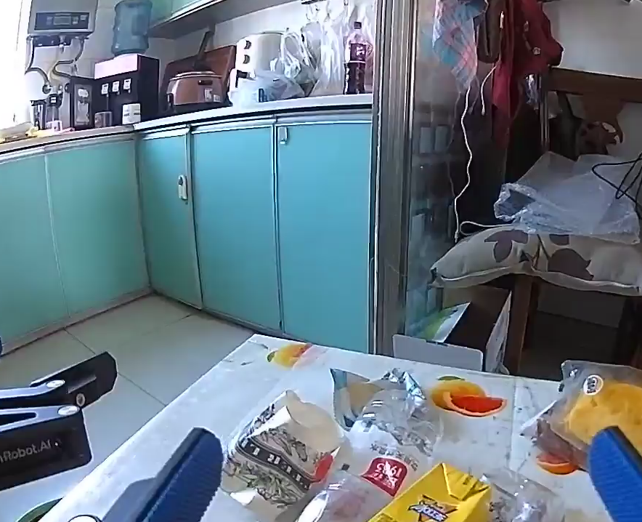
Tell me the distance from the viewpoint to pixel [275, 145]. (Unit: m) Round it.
1.27 meters.

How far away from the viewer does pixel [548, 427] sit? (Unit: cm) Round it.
29 centimeters.

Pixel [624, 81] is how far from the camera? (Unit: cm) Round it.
103 centimeters.

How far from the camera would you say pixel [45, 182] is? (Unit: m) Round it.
1.47 meters.

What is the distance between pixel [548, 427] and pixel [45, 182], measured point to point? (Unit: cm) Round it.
177 centimeters.

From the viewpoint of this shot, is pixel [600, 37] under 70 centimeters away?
No.

